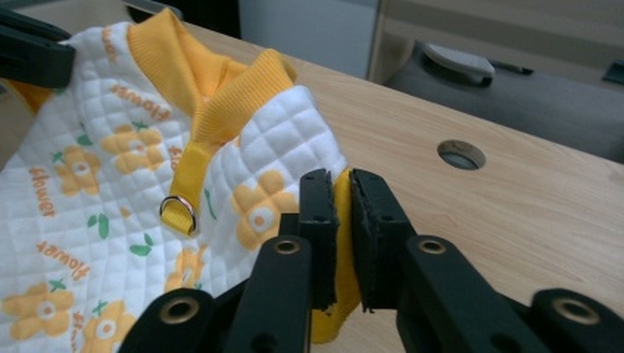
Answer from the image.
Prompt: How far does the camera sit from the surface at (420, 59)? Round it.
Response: around 1.79 metres

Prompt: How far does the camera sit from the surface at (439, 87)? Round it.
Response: around 1.58 metres

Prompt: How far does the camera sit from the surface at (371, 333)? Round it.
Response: around 0.20 metres

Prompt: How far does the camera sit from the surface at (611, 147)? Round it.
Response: around 1.28 metres

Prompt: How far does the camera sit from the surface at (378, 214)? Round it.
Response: around 0.08 metres

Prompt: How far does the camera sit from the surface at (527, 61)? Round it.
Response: around 1.12 metres

